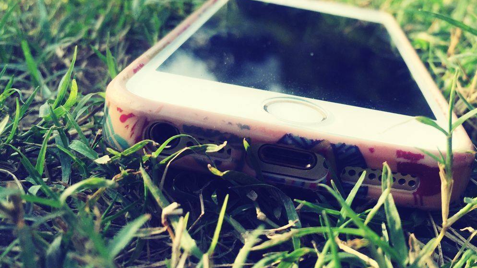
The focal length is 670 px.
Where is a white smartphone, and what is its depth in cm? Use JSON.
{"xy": [292, 95], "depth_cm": 12.1}
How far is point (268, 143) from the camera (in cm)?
10.7
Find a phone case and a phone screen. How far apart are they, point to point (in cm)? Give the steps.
Phone case: pixel (235, 131), depth ≈ 10.7 cm
Phone screen: pixel (300, 56), depth ≈ 14.6 cm
Offset in the image plane ≈ 1.7 cm
Depth offset = 14.6 − 10.7 = 3.9 cm
Total distance = √(offset in the image plane² + depth offset²) = √(1.7² + 3.9²) = 4.3 cm
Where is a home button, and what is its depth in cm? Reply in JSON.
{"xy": [295, 110], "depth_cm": 11.6}
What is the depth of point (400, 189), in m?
0.11
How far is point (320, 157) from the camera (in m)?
0.11
